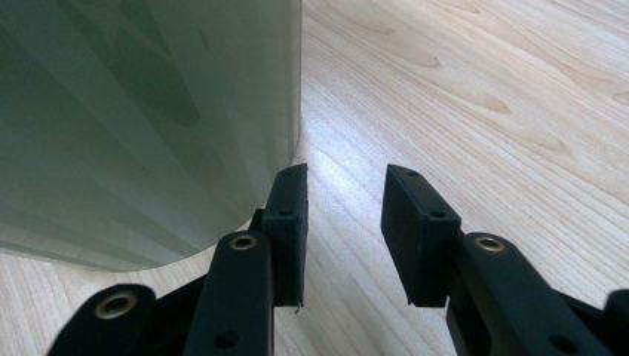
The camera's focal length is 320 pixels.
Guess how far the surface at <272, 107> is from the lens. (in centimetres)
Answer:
12.2 cm
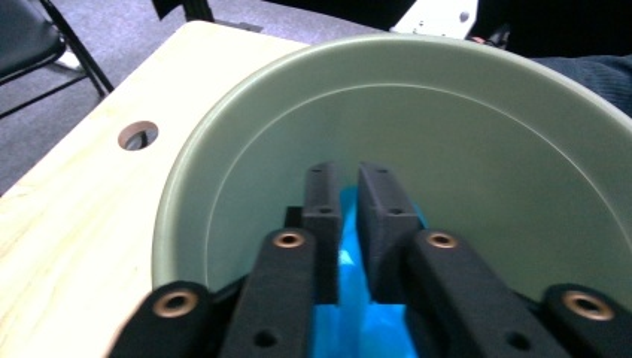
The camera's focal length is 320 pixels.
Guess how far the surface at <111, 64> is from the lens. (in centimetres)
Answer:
141.5 cm
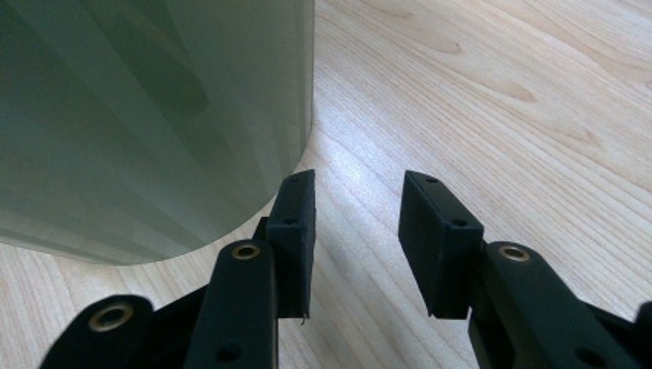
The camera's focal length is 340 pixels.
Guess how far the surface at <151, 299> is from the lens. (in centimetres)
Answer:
13.6 cm
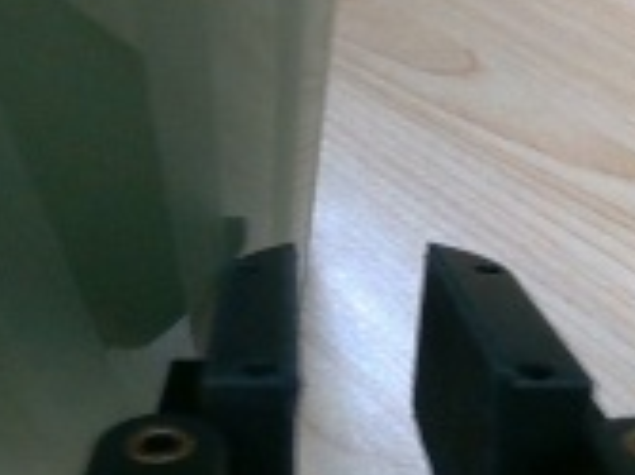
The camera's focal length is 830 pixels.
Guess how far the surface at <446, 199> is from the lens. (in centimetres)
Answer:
18.7 cm
